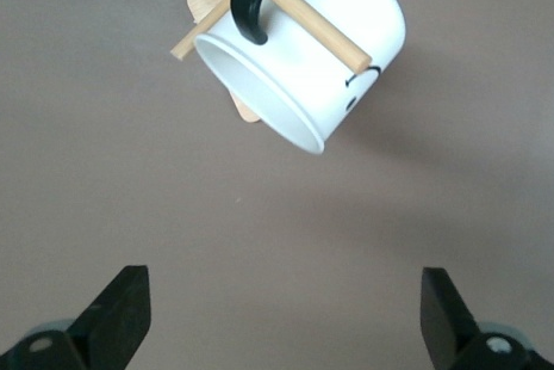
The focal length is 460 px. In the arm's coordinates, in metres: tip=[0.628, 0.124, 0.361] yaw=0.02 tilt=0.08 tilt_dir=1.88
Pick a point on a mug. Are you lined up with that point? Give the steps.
Mug: pixel (265, 57)
Going straight down, the gripper lands at: (313, 167)
Offset right in the picture: about -0.014 m
Offset up in the picture: about 0.091 m
Picture right, in the arm's axes = (cos(yaw), sin(yaw)) = (cos(0.02), sin(0.02)) = (1.000, 0.020)
Picture up, in the arm's axes = (-sin(yaw), cos(yaw)) = (-0.020, 1.000)
Move = offset right * picture right + offset up * picture up = -0.014 * (1.000, 0.020) + 0.091 * (-0.020, 1.000) = (-0.016, 0.091) m
Goal = tip + move = (0.628, 0.124) + (-0.016, 0.091) = (0.612, 0.215) m
Length of the move = sqrt((-0.016)^2 + 0.091^2) = 0.092 m
Lined up (within 0.02 m)? 0.092 >= 0.02, so no
